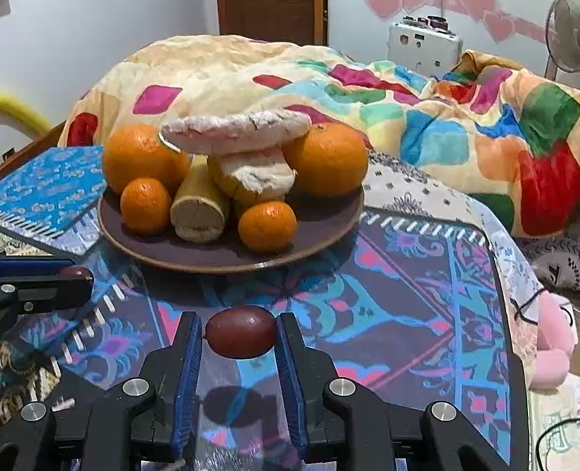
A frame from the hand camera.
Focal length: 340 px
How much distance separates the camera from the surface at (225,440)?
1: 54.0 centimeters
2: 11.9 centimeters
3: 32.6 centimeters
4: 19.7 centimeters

2

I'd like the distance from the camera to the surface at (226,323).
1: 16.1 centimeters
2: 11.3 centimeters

2

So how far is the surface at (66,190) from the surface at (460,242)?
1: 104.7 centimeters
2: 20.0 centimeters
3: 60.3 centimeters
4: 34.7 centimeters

4

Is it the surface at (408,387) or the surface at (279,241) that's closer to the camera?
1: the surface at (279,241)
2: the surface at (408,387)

2

